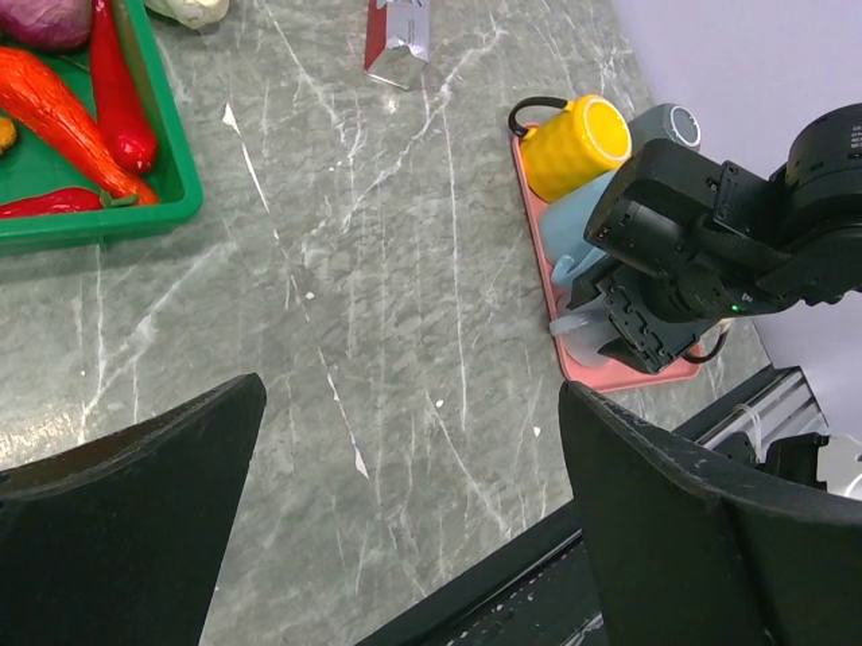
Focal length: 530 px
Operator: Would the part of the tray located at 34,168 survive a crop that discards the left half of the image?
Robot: No
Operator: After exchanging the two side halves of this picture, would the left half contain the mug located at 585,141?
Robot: Yes
